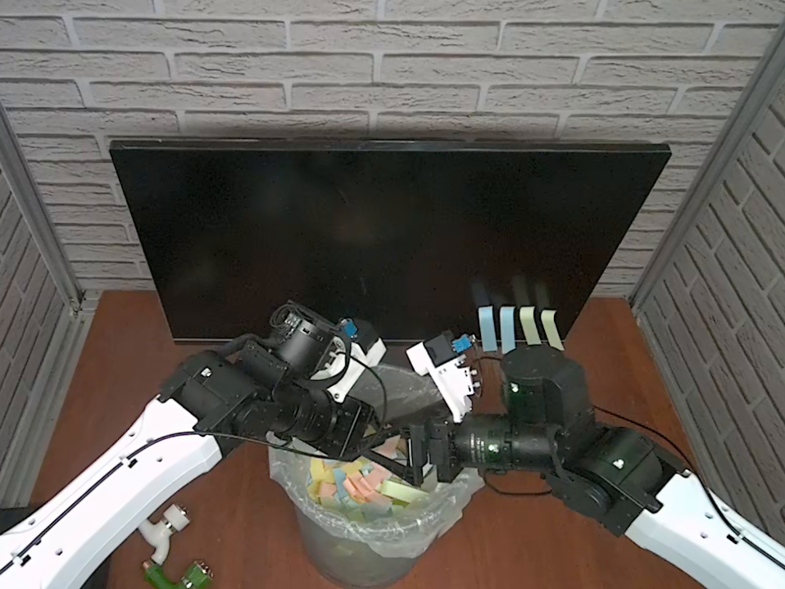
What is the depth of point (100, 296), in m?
1.233
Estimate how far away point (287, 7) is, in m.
0.831
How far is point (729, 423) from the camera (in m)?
0.990
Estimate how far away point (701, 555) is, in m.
0.462
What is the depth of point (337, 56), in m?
0.887
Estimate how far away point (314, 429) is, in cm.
60.4
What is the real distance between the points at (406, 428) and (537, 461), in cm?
12.7
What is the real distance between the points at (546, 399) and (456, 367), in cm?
10.9
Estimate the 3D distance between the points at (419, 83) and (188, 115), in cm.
37.3
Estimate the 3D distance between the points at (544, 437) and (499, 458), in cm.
6.2
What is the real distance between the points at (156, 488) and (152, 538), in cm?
48.5
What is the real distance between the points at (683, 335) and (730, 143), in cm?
34.3
